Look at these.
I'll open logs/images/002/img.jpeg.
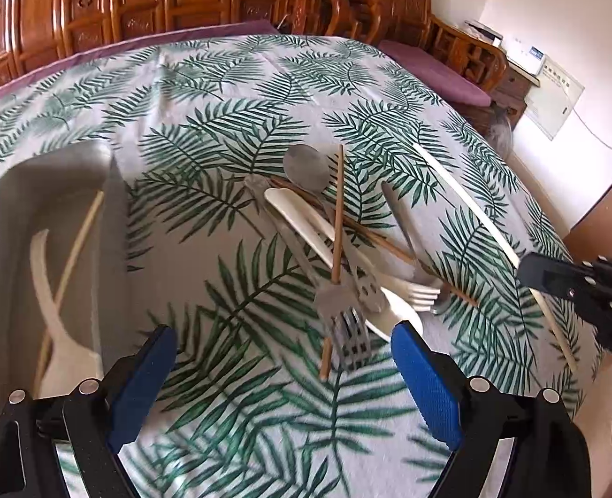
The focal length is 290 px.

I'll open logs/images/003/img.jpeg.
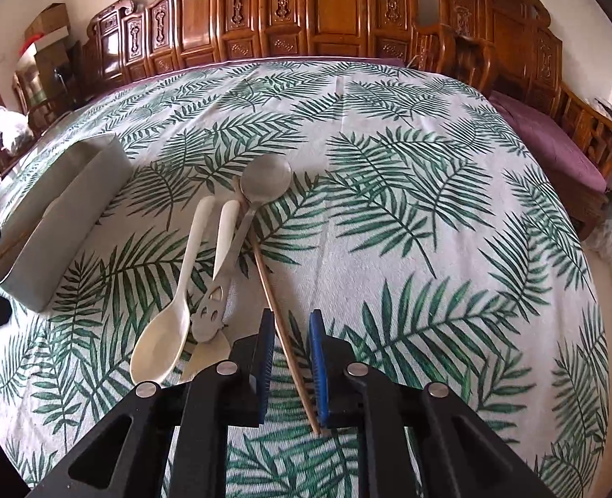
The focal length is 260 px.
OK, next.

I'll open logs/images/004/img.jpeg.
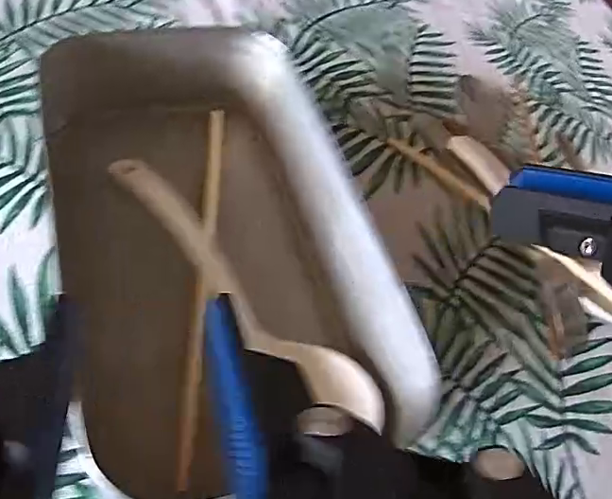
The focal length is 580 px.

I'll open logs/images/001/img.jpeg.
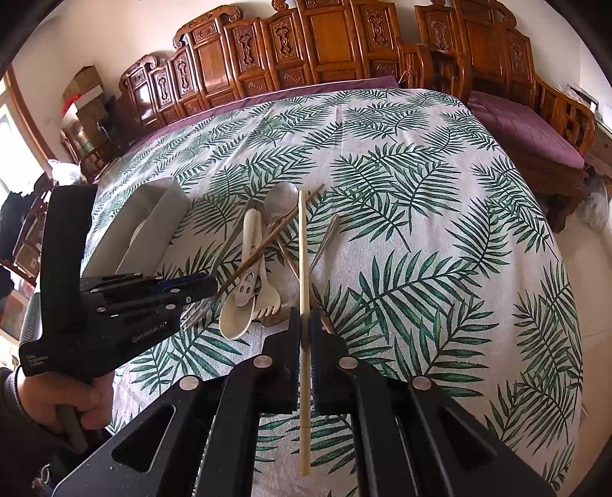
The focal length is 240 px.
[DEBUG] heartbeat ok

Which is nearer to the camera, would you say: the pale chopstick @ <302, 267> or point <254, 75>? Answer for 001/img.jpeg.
The pale chopstick @ <302, 267>

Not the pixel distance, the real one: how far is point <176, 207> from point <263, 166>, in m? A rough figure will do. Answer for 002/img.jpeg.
Around 0.09 m

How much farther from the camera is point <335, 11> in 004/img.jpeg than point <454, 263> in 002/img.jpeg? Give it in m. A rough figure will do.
0.17 m

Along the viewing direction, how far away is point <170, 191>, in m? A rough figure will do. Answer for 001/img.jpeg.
Around 0.29 m

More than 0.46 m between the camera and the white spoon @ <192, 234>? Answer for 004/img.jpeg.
No

